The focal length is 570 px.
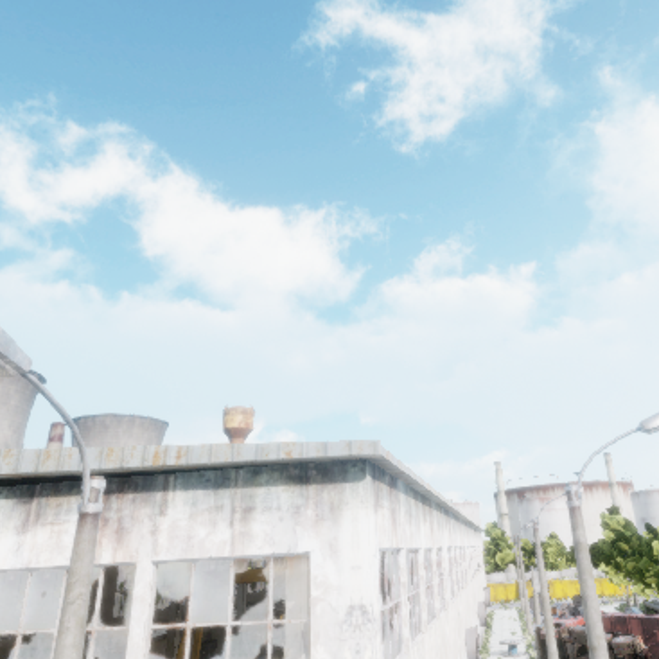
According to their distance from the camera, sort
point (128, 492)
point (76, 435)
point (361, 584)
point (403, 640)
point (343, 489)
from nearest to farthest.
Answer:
1. point (76, 435)
2. point (361, 584)
3. point (343, 489)
4. point (128, 492)
5. point (403, 640)

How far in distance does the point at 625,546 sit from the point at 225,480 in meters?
59.9

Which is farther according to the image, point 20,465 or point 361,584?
point 20,465

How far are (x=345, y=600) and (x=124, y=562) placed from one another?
5.34m

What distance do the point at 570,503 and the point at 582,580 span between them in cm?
137

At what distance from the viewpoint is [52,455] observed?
1479cm

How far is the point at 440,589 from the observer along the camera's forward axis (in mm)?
26298

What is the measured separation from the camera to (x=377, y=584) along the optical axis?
13.0 meters

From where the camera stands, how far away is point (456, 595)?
32014mm

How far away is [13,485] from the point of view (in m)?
15.8

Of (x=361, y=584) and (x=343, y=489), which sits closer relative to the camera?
(x=361, y=584)

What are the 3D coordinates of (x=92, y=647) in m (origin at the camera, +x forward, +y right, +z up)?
(13.71, -5.06, -7.02)

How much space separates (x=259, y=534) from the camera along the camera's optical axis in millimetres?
13324

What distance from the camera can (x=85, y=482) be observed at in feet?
25.1

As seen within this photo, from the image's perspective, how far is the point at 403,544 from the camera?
16.7m

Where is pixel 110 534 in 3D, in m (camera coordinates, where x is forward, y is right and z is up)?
(14.35, -4.95, -4.80)

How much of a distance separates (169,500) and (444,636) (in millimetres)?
15721

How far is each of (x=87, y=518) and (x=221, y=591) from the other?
5744 centimetres

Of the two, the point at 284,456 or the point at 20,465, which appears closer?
the point at 284,456

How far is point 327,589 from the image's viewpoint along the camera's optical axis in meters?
12.5

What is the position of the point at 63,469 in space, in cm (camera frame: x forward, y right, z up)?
(1457, -610, -333)

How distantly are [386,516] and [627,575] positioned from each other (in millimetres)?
48777

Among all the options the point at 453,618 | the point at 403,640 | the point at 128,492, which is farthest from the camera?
the point at 453,618
